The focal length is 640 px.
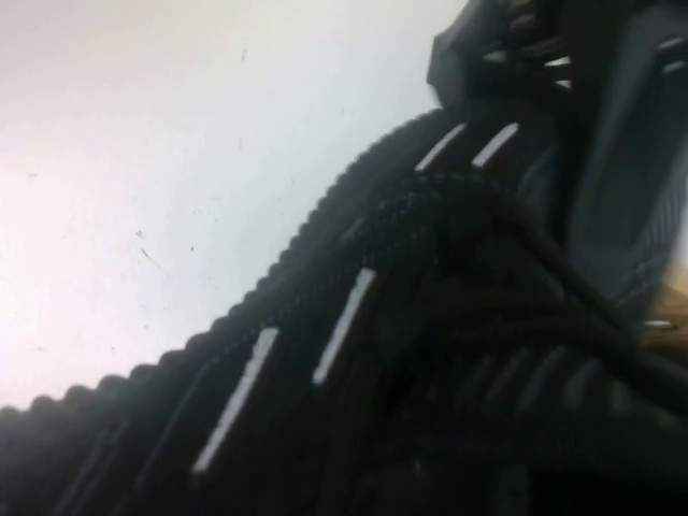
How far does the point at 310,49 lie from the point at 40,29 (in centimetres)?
17.6

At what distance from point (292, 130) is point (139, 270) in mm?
144

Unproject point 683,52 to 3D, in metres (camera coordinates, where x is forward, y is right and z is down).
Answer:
(0.170, 0.091, -0.056)

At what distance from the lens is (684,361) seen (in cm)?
51.6

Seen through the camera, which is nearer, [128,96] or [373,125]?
[128,96]

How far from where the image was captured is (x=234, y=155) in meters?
0.413

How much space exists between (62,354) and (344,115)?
0.814ft

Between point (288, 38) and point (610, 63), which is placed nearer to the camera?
point (610, 63)

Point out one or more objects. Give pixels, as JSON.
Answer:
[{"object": "laces", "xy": [559, 261]}]

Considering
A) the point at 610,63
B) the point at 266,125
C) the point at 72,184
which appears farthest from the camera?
the point at 266,125

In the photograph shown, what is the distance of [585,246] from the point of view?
0.182 meters

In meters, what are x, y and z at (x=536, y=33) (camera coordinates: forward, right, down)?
(0.188, 0.058, -0.067)

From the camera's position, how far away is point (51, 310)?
0.343 meters

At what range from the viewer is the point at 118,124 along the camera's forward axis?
1.236 feet

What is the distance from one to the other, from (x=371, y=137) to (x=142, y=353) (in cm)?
22.7

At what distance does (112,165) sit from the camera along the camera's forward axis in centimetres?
37.1

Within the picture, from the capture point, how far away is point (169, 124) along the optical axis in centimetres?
39.3

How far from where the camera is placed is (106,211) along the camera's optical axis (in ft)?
1.200
